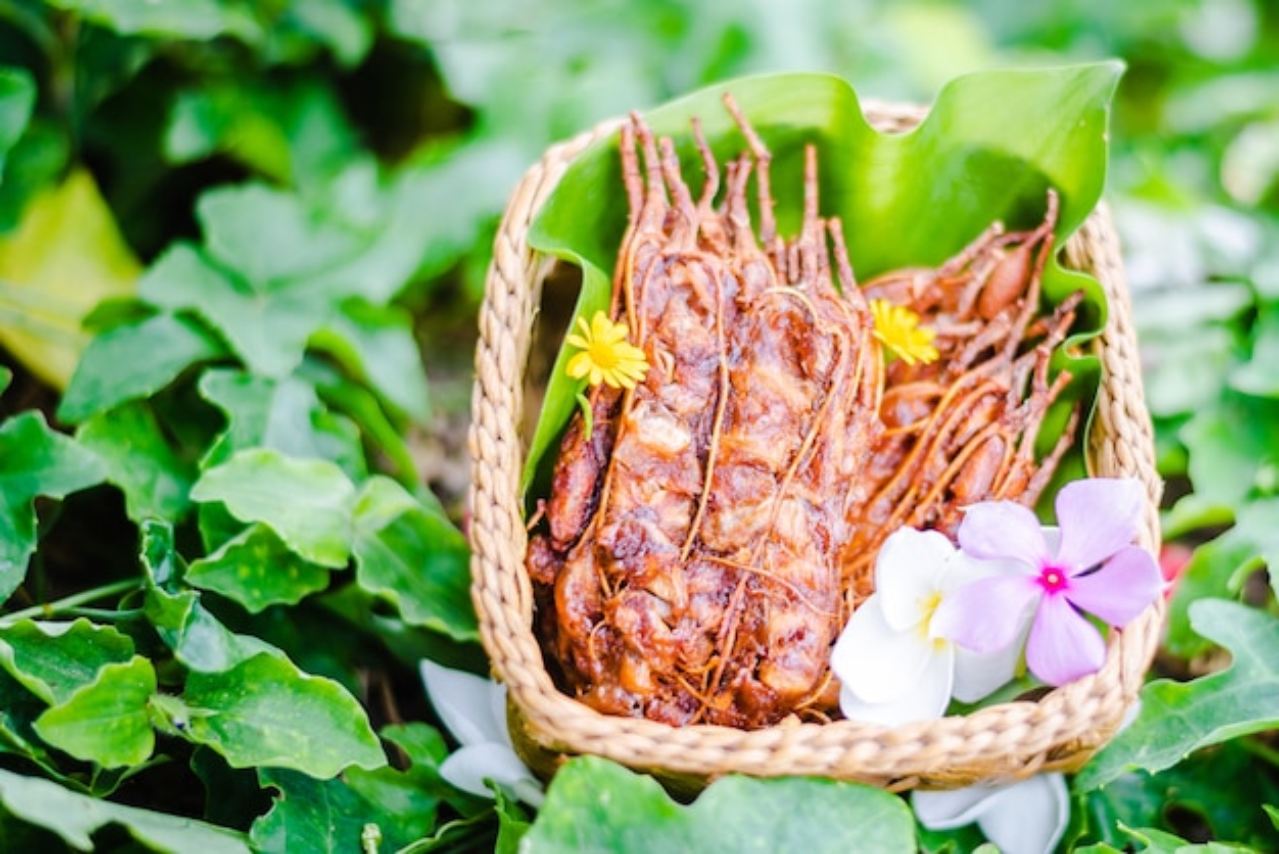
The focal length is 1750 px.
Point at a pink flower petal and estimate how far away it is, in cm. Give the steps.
Pixel: (985, 611)
Endpoints: (934, 636), (1038, 587)
Size in pixels = sqrt((1038 - 934)^2 + (636 - 587)^2) = 115 px
Physical size ≈ 2.3 cm
Distance from the camera = focal length * physical size / size in pixels = 1750 * 2.3 / 115 = 35.0 cm
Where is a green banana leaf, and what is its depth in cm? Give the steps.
Pixel: (867, 188)
Endpoints: (532, 242), (1104, 148)
Size in pixels = sqrt((1104 - 532)^2 + (242 - 148)^2) = 580 px
Physical size ≈ 13.2 cm
Distance from the camera = focal length * physical size / size in pixels = 1750 * 13.2 / 580 = 39.8 cm
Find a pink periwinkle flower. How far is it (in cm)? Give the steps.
Pixel: (1055, 577)
Endpoints: (953, 640), (1143, 509)
Size in pixels = sqrt((1143 - 953)^2 + (640 - 509)^2) = 231 px
Physical size ≈ 4.6 cm
Distance from the camera = focal length * physical size / size in pixels = 1750 * 4.6 / 231 = 34.8 cm
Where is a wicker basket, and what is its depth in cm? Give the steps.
Pixel: (777, 746)
Endpoints: (470, 489), (1145, 667)
Size in pixels = sqrt((1145 - 470)^2 + (667 - 489)^2) = 698 px
Physical size ≈ 14.0 cm
Distance from the camera = focal length * physical size / size in pixels = 1750 * 14.0 / 698 = 35.1 cm
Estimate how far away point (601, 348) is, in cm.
36.0
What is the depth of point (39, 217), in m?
0.463
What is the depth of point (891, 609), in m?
0.351
